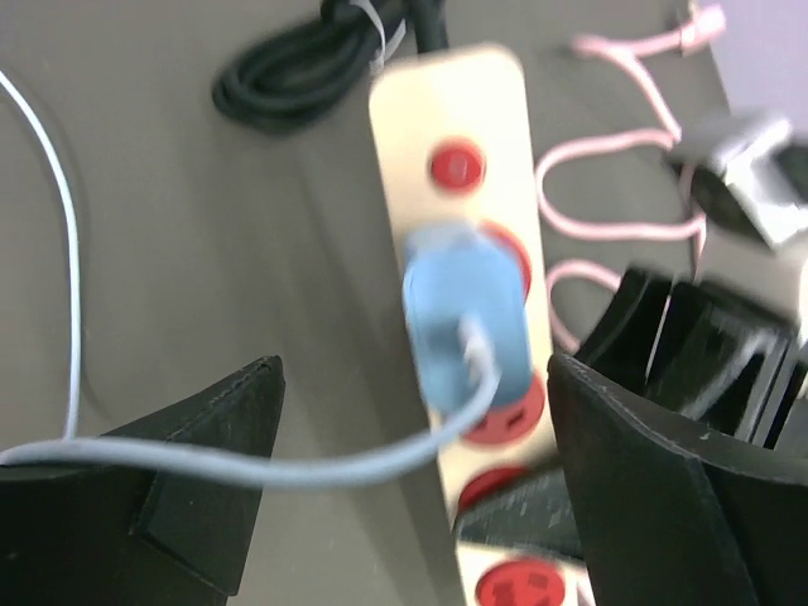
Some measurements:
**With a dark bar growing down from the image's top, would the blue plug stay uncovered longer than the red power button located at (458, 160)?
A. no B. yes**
B

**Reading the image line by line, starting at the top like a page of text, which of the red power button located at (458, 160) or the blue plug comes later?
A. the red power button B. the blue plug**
B

